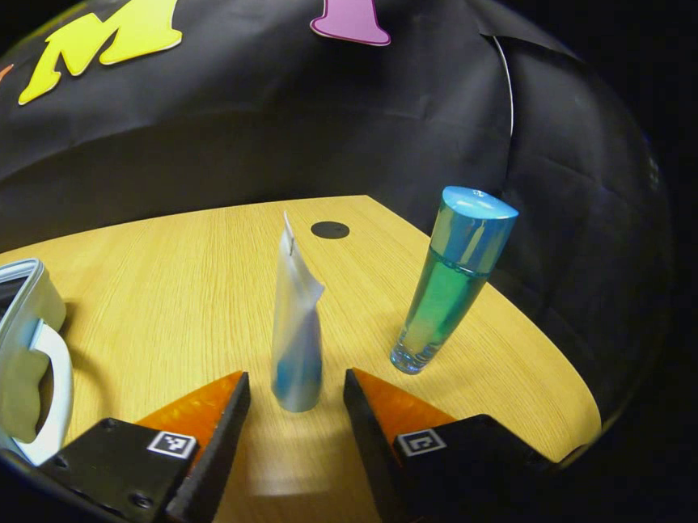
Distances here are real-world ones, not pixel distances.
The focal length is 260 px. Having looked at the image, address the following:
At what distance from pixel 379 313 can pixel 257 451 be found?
0.539 ft

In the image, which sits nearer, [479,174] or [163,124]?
[163,124]

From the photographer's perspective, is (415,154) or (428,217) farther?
(428,217)

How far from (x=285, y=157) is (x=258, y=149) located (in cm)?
4.7

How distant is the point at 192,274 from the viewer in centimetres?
23.8

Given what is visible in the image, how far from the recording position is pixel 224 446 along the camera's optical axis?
0.219ft

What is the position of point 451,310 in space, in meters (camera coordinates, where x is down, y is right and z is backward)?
(0.028, 0.054, -0.124)

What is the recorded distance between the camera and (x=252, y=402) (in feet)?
0.443

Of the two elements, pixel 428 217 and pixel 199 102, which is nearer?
pixel 199 102

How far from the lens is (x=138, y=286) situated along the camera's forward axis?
20.4 cm

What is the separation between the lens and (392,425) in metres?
0.083

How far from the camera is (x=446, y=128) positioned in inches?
16.85

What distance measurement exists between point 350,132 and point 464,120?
260mm

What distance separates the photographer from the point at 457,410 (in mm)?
143

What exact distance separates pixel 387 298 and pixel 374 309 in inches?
0.85

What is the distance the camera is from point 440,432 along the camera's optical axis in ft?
0.229

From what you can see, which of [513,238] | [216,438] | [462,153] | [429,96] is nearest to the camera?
[216,438]

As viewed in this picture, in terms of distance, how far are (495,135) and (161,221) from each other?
0.692m

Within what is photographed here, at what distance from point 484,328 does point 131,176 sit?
52.0 centimetres

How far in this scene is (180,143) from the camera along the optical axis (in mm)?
283

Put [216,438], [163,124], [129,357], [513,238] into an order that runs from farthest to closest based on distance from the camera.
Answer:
[513,238] > [163,124] > [129,357] > [216,438]

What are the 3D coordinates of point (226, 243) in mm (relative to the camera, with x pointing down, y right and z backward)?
(-27, -156, -299)

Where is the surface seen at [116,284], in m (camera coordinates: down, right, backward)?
(0.029, -0.255, -0.196)
